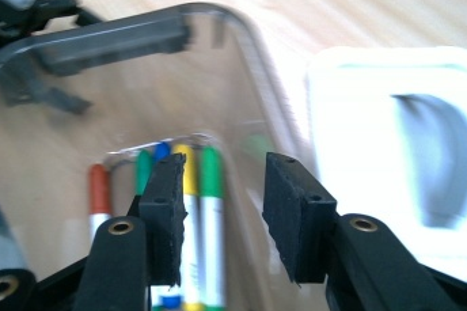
The maximum extent of the green cap seen at (212, 174) is roughly four centimetres.
From the image, the width of the green cap seen at (212, 174) is estimated at two centimetres.
